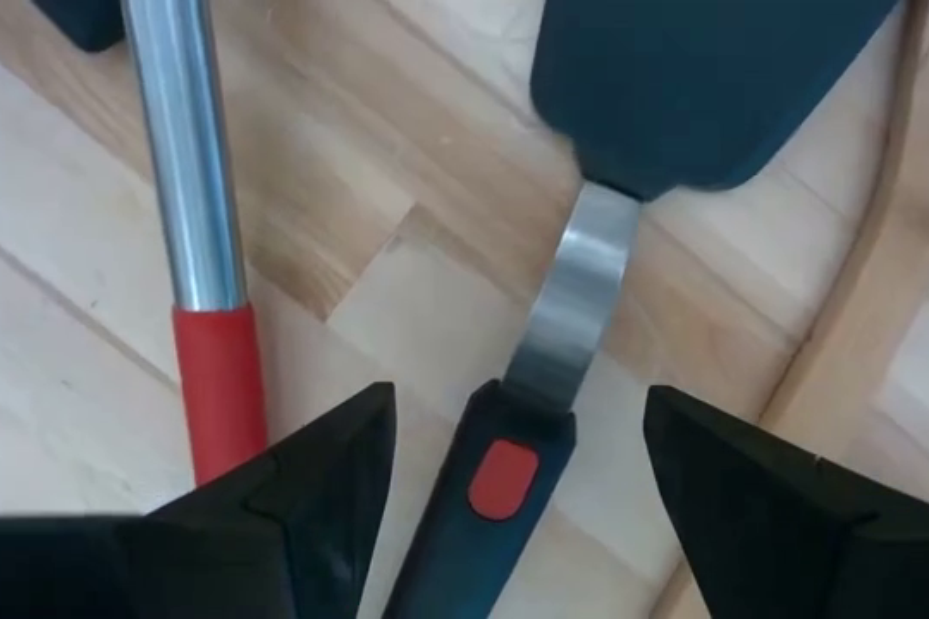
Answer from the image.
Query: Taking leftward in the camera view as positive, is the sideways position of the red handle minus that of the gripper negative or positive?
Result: Positive.
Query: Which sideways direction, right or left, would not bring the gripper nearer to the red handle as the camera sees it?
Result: Right.
